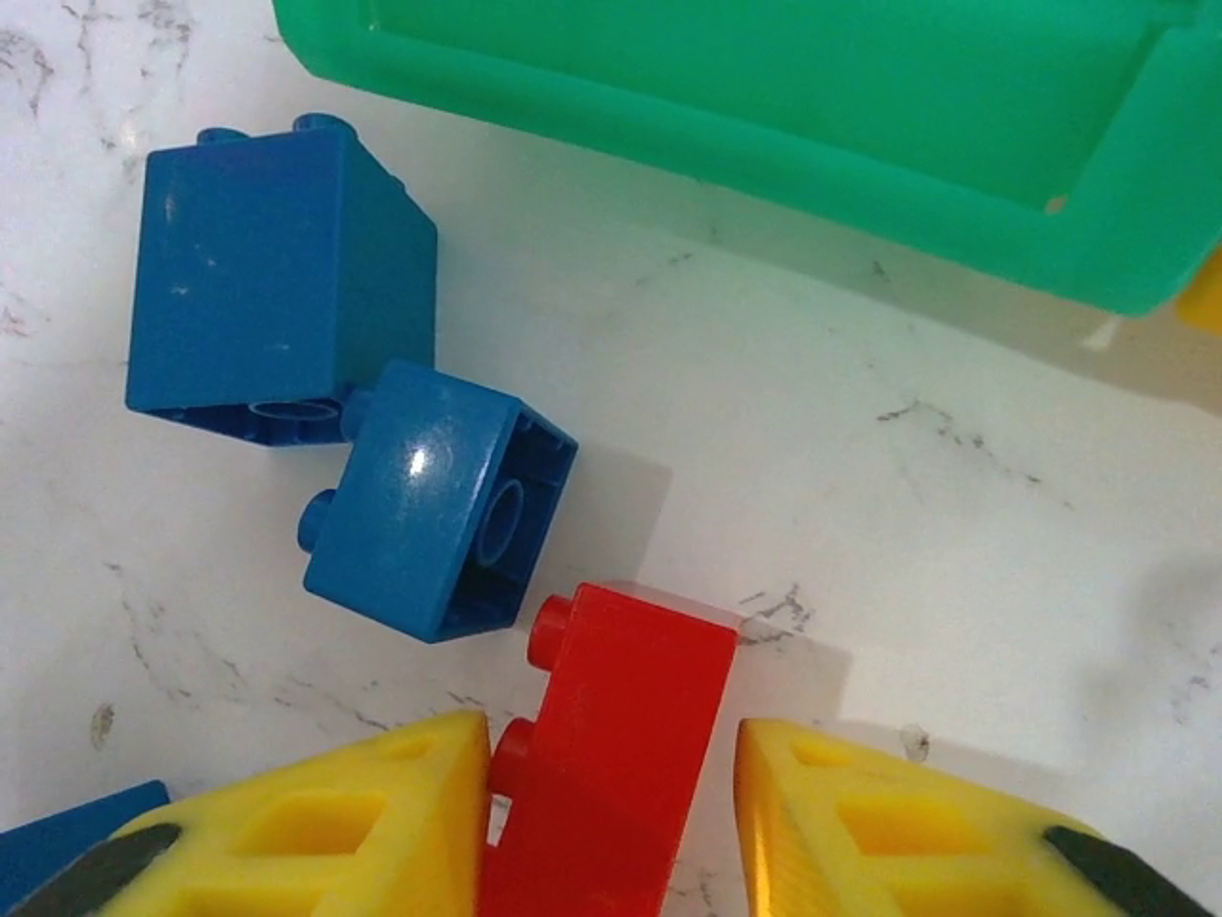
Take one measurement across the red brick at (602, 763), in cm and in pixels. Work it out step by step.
Real size ≈ 2.4 cm
Edges: (503, 734), (695, 790)
Apparent size = √((695 − 503)² + (790 − 734)²) = 200 px
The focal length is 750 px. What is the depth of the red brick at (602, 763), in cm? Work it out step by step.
Distance = focal length × real size ÷ apparent size = 750 × 2.4 ÷ 200 = 9.0 cm
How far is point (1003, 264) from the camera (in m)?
0.086
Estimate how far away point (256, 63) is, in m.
0.145
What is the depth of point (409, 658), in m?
0.122
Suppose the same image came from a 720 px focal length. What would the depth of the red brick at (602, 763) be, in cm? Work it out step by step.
Distance = focal length × real size ÷ apparent size = 720 × 2.4 ÷ 200 = 8.6 cm
